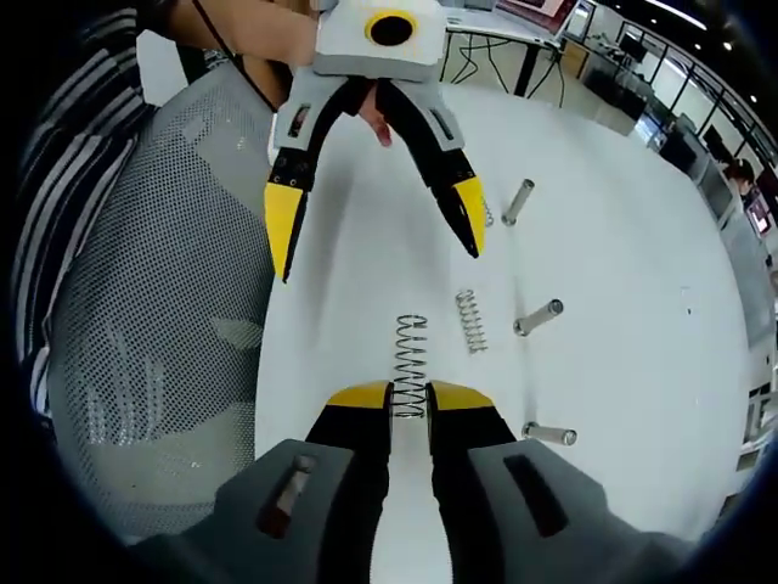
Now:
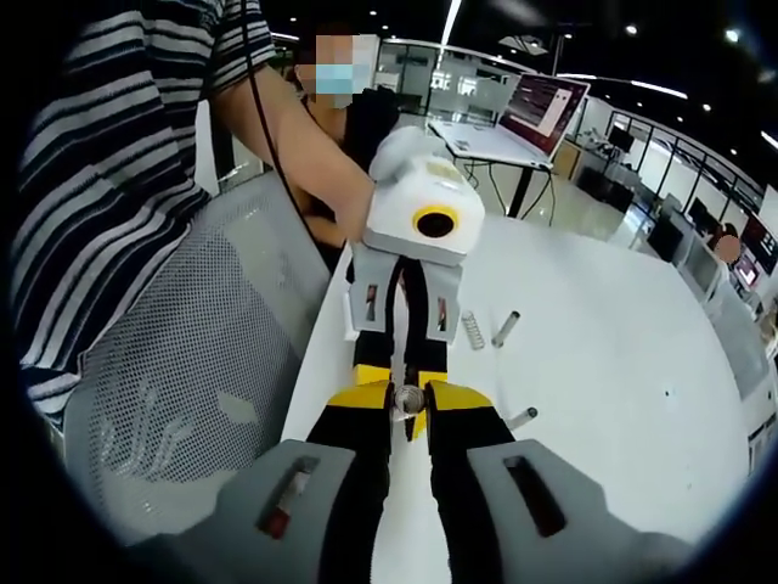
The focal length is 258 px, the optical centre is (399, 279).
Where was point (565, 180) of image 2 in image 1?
[573, 79]
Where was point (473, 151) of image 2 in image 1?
[466, 25]
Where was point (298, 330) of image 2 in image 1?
hidden
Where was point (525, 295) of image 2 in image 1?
[537, 168]
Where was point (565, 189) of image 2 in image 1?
[574, 87]
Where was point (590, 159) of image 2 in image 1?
[599, 63]
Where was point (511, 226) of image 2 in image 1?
[516, 102]
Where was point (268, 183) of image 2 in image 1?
[223, 74]
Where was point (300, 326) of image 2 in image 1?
hidden
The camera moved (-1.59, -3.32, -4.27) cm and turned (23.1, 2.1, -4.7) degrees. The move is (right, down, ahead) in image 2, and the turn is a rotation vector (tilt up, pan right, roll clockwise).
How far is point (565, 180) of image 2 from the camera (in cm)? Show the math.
Same point in image 1: (573, 79)
Lens distortion: too large to triangulate
Depth: about 368.5 cm
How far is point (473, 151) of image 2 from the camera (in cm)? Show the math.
Same point in image 1: (466, 25)
Lens distortion: too large to triangulate
Depth: about 50.1 cm
